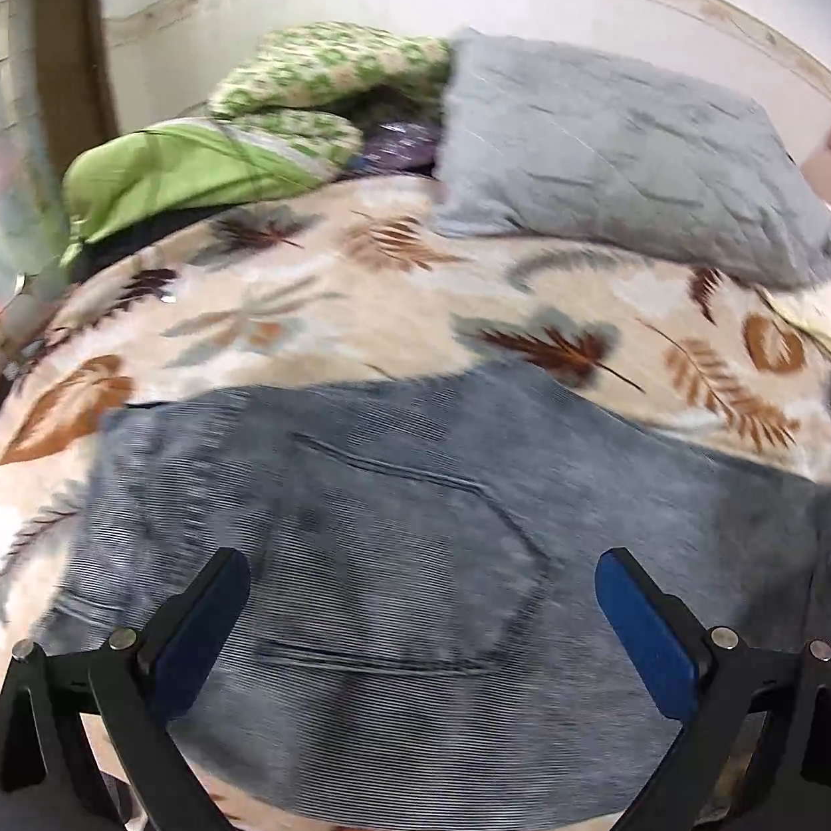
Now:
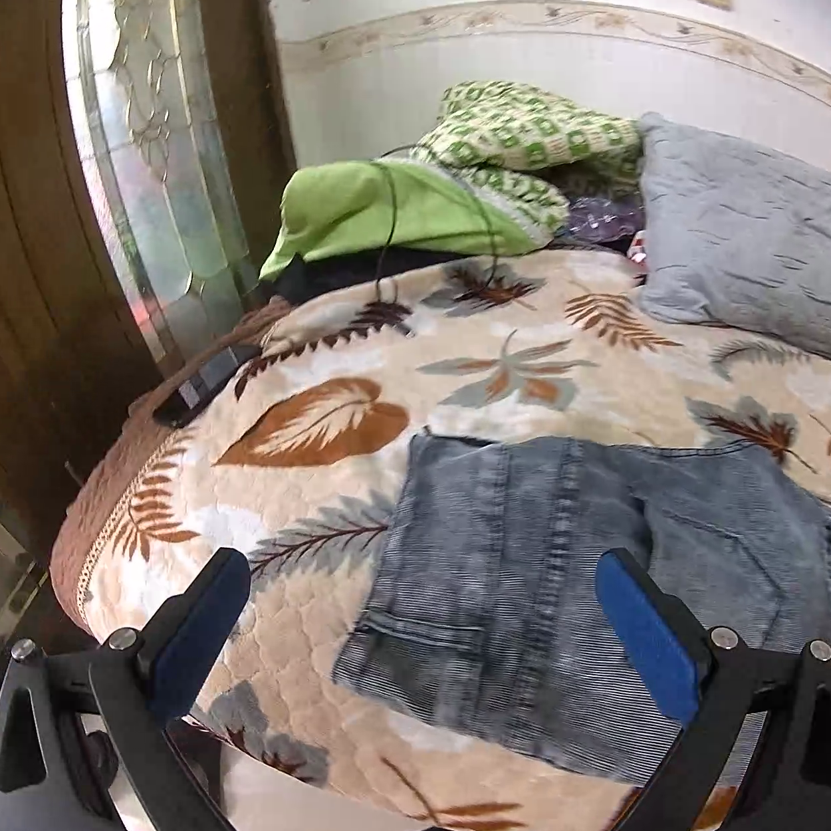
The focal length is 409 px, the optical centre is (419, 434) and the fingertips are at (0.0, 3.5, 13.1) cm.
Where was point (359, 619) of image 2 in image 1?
[51, 600]
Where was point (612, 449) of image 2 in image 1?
[297, 392]
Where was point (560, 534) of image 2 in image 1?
[194, 502]
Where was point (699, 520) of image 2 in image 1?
[412, 469]
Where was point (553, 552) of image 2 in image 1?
[188, 523]
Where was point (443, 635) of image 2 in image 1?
[95, 614]
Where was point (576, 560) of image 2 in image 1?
[209, 531]
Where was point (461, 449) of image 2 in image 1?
[135, 418]
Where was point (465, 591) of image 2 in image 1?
[114, 569]
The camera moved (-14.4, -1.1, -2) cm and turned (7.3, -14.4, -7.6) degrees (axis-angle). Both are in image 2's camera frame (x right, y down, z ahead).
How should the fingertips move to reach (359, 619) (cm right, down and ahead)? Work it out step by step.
Same point in image 1: (51, 600)
Lens distortion: too large to triangulate
Estimated depth ≈ 20.1 cm
Right of the camera ≈ -3.2 cm
Down from the camera ≈ 9.8 cm
From the fingertips = (right, down, depth) - fingertips = (-3.2, 9.8, 20.1) - (0.0, 3.5, 13.1) = (-3.2, 6.3, 7.0) cm
Between the fingers? no
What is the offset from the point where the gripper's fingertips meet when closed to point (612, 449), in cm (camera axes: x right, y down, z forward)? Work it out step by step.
Same point in image 1: (297, 392)
Lens distortion: too large to triangulate
Estimated depth ≈ 25.6 cm
Right of the camera ≈ 13.1 cm
Down from the camera ≈ 1.0 cm
From the fingertips = (right, down, depth) - fingertips = (13.1, 1.0, 25.6) - (0.0, 3.5, 13.1) = (13.1, -2.5, 12.5) cm
Between the fingers? no
